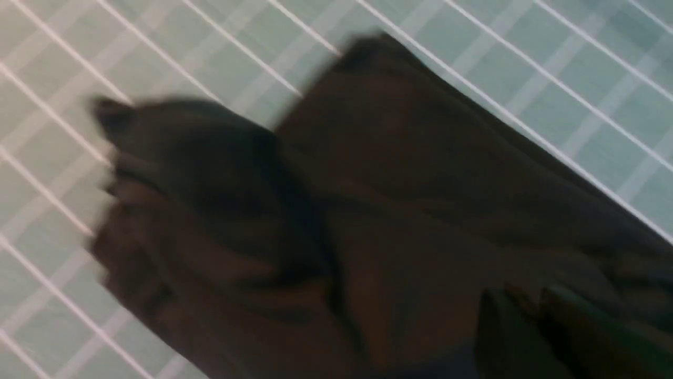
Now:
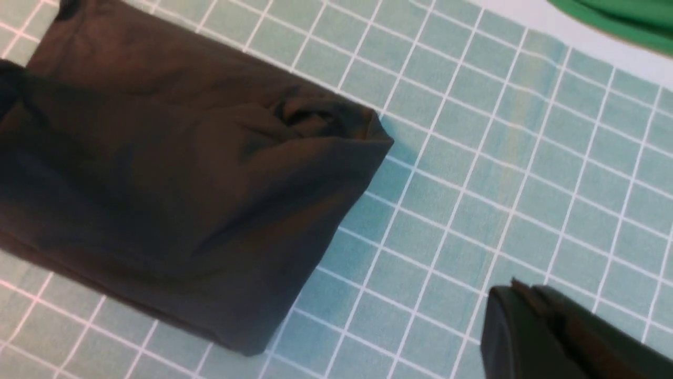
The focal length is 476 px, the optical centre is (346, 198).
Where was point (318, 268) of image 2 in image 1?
out of view
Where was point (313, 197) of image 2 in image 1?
out of view
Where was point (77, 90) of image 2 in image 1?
[342, 174]
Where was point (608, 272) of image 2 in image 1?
out of view
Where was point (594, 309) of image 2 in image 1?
out of view
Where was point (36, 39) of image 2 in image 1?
[295, 89]
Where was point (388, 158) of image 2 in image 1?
out of view
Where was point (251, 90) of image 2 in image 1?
[571, 225]
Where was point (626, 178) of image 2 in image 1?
out of view
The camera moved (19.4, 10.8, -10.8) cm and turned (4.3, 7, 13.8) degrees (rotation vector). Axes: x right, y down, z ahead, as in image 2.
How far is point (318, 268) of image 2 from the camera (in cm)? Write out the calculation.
In image 1: out of view, so can't triangulate
Estimated depth ~ 40.3 cm
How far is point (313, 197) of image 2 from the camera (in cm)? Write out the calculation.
In image 1: out of view, so can't triangulate
Estimated depth ~ 38.3 cm
